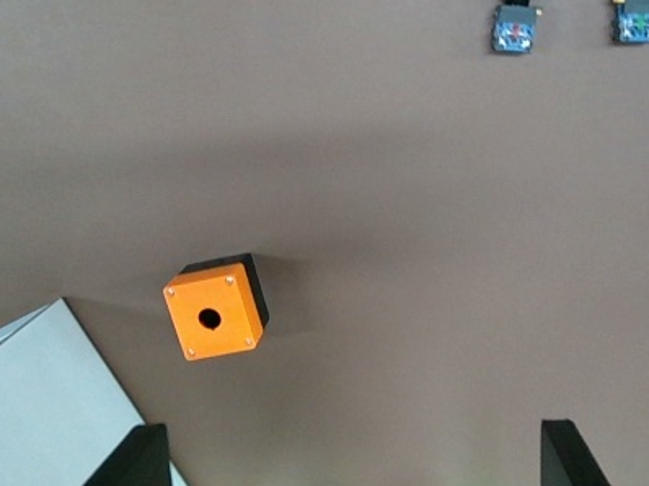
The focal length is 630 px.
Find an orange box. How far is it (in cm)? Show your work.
Pixel: (217, 305)
Opposite edges: (173, 321), (262, 295)
Apparent span = sqrt((262 - 173)^2 + (321 - 295)^2) = 93 px
Physical span ≈ 8.7 cm
Depth = focal length * physical span / apparent span = 630 * 8.7 / 93 = 58.9 cm
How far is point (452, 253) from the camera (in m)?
0.635
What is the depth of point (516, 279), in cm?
64.0
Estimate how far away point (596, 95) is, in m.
0.589
